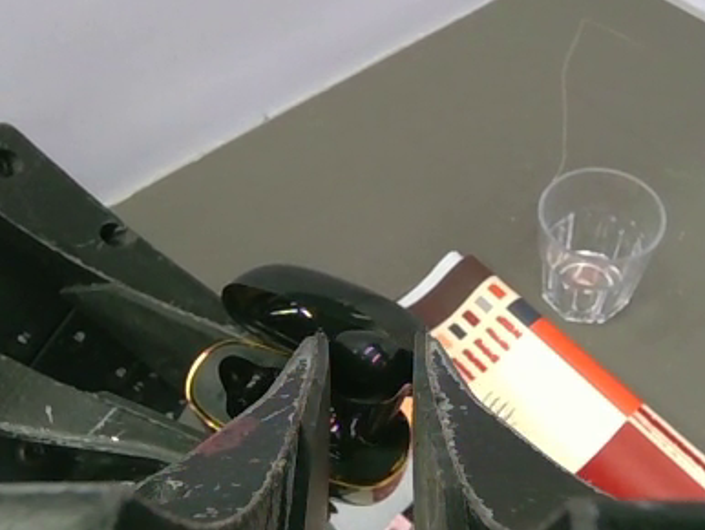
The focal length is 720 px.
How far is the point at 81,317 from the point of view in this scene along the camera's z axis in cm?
20.7

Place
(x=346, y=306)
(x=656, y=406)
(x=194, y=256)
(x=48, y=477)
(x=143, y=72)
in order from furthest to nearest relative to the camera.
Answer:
(x=143, y=72) → (x=194, y=256) → (x=656, y=406) → (x=48, y=477) → (x=346, y=306)

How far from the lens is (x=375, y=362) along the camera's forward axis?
0.479ft

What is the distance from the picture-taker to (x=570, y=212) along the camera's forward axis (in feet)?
1.677

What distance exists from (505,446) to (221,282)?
1.677 ft

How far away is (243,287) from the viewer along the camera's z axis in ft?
0.542

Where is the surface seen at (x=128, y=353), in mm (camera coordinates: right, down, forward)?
(-65, 26, 214)

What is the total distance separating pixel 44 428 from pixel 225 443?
0.091 m

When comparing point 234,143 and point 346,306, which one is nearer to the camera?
point 346,306

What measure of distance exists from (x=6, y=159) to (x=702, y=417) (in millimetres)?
448

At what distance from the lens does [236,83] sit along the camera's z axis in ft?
2.348

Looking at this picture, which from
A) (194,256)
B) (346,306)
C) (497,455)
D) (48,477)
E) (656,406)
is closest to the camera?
(497,455)

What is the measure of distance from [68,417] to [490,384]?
14.75 inches

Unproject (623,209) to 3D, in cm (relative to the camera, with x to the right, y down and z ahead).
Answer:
(19.3, -4.0, 49.8)

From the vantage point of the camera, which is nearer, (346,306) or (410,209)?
(346,306)

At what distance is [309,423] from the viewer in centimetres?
9.8

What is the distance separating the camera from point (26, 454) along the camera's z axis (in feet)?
0.604

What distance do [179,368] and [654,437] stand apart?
357mm

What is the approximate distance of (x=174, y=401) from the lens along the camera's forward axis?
22.2cm

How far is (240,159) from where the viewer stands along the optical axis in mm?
670

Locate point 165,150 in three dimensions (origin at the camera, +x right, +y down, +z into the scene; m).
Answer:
(-0.184, -0.113, 0.720)

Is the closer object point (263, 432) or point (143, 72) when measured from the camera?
point (263, 432)
